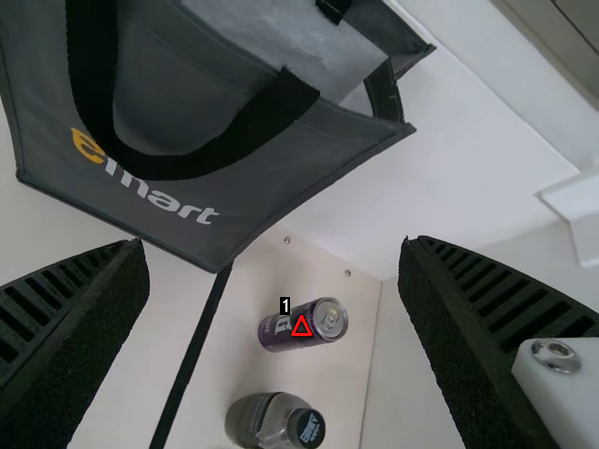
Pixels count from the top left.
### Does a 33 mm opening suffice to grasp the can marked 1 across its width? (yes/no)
no

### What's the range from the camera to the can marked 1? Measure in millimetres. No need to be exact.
468 mm

